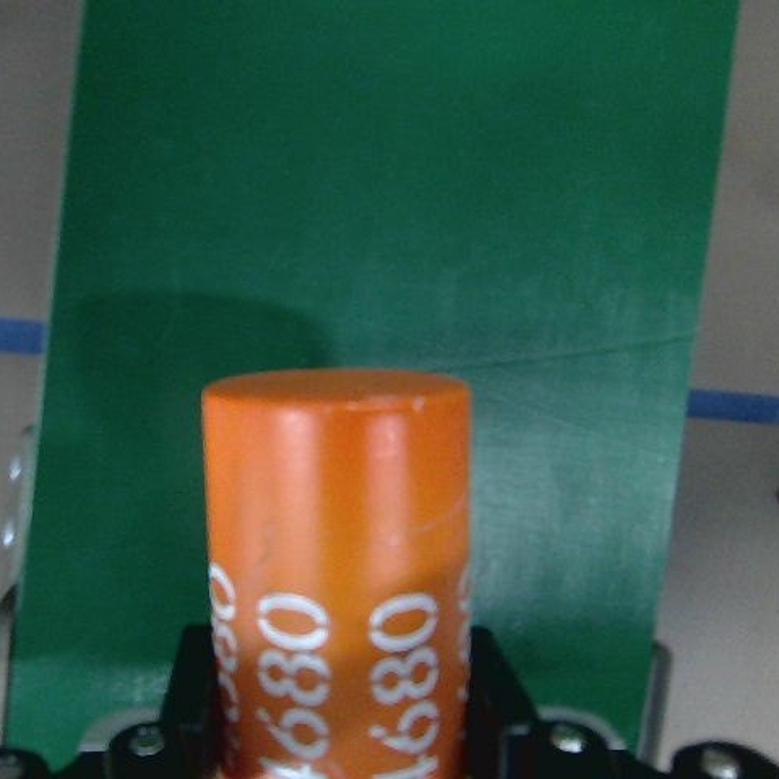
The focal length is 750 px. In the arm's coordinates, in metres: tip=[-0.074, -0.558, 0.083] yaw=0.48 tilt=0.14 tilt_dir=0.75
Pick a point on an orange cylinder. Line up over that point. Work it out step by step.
Orange cylinder: pixel (336, 469)
Spot straight below the gripper: (343, 662)
Error right in the picture ≈ -0.009 m
Error up in the picture ≈ 0.049 m
Picture right, in the arm's axes = (cos(yaw), sin(yaw)) = (cos(0.48), sin(0.48)) = (0.887, 0.462)
Picture up, in the arm's axes = (-sin(yaw), cos(yaw)) = (-0.462, 0.887)
Move = error right * picture right + error up * picture up = -0.009 * (0.887, 0.462) + 0.049 * (-0.462, 0.887) = (-0.031, 0.039) m
Target = tip + move = (-0.074, -0.558) + (-0.031, 0.039) = (-0.105, -0.519) m
Distance to move = sqrt((-0.031)^2 + 0.039^2) = 0.050 m
Lined up to begin with (within 0.02 m)? 0.050 >= 0.02, so no
